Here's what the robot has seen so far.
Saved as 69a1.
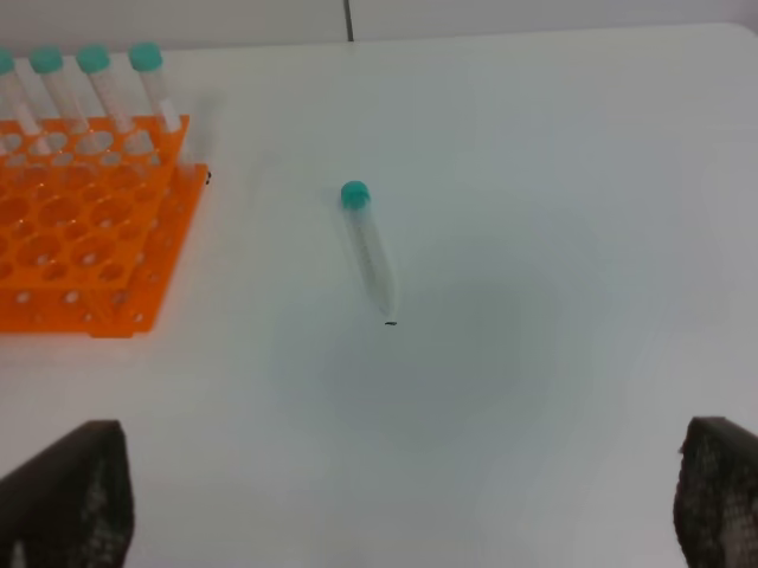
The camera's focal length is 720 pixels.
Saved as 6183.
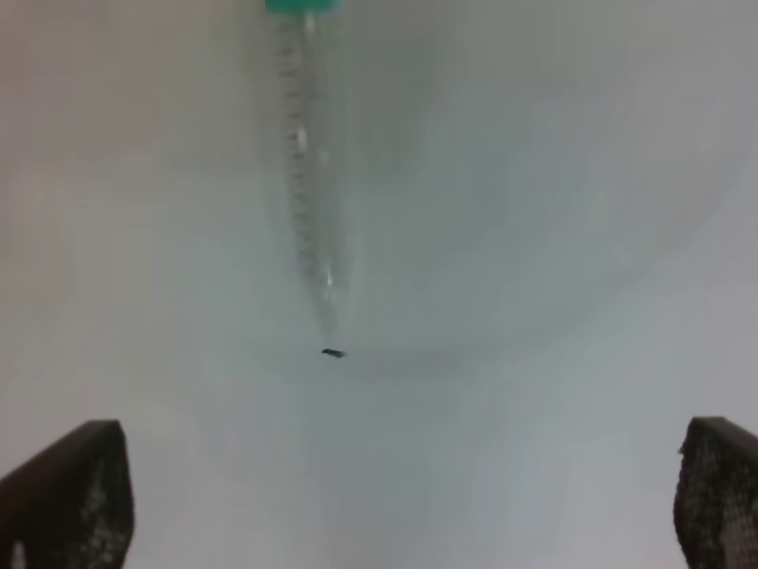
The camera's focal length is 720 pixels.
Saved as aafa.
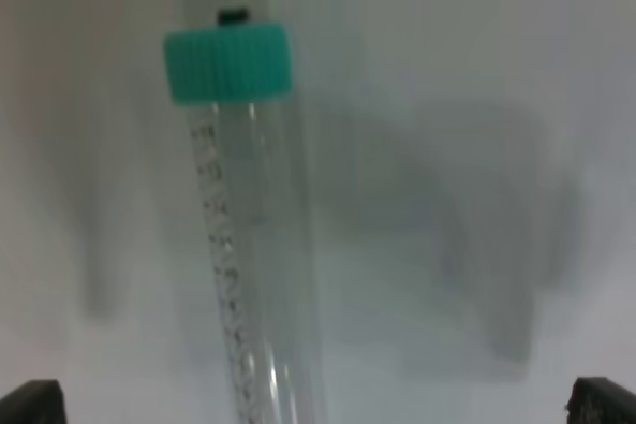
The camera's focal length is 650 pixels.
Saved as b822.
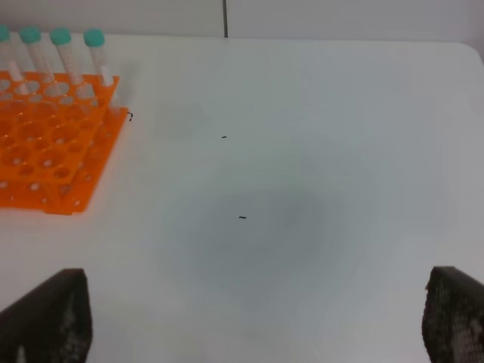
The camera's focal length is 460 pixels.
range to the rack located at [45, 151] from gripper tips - 387mm.
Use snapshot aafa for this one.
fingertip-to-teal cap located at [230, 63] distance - 66mm.
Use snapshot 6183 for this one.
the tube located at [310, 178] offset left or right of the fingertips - Left 22mm.
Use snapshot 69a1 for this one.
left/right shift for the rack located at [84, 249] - Left 177mm.
